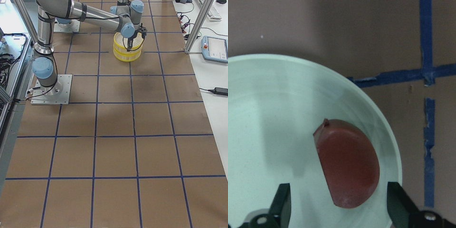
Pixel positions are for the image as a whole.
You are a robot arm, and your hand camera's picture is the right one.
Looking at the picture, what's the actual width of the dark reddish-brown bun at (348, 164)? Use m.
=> About 0.038 m
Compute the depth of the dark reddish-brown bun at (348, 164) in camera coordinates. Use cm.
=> About 14.8 cm
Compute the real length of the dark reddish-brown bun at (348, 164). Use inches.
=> About 2.5 in
